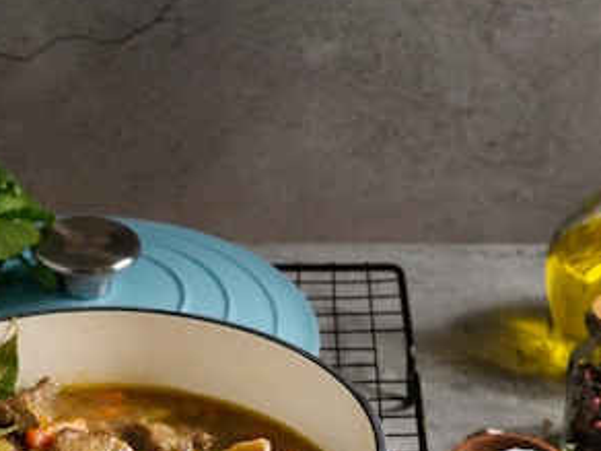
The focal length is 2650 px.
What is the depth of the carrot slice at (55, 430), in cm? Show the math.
Edges: (26, 443), (84, 421)
True size ≈ 3.2 cm
Apparent size = √((84 - 26)² + (443 - 421)²) = 62 px
Distance from the camera = focal length · true size / apparent size = 2650 · 3.2 / 62 = 136.8 cm
